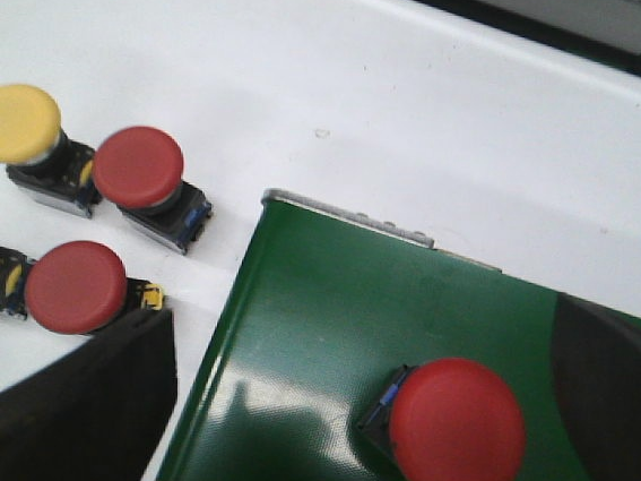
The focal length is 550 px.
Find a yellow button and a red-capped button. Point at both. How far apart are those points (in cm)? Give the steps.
Yellow button: pixel (28, 111), depth ≈ 24.2 cm
Red-capped button: pixel (76, 283), depth ≈ 22.1 cm
Offset across the image ≈ 7.8 cm
Depth offset = 24.2 − 22.1 = 2.1 cm
Total distance = √(offset across the image² + depth offset²) = √(7.8² + 2.1²) = 8.1 cm
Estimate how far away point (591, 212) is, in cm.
33.8
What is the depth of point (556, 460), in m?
0.224
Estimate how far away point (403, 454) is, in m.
0.163
